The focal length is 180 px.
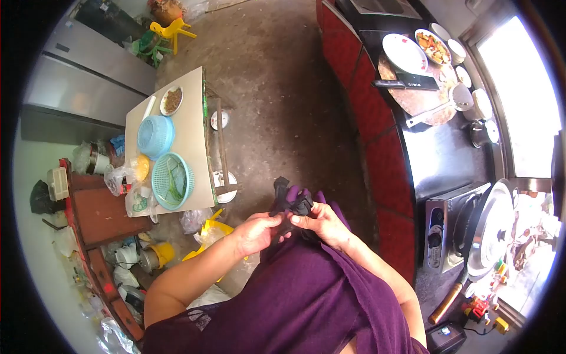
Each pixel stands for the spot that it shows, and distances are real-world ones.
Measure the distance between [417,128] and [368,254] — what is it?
46.9 centimetres

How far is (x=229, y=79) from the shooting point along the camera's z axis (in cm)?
138.2

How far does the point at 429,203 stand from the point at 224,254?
0.631m

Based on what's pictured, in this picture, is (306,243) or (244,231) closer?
(244,231)

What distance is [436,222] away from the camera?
0.450m

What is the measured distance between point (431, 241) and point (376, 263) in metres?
0.347

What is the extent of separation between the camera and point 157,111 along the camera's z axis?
81.5cm

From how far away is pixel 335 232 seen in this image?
1.065 ft

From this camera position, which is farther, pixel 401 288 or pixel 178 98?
pixel 178 98

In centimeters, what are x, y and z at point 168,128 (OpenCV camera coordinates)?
(-63.6, -24.7, 76.9)

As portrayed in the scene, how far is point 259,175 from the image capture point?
1315 mm

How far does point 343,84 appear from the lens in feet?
3.696

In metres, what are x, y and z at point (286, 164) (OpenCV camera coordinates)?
(-0.023, -0.077, 1.318)

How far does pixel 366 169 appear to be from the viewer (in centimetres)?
121.5

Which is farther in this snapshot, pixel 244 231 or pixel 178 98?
pixel 178 98

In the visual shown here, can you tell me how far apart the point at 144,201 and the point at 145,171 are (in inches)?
6.74

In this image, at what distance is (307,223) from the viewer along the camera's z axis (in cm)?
33.3

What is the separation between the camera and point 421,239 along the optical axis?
51.4 centimetres

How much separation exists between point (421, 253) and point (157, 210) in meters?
1.203

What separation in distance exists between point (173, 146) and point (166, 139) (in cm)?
20.3

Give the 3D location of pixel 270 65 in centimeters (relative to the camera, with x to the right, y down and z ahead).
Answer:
(-15.6, -90.6, 128.1)
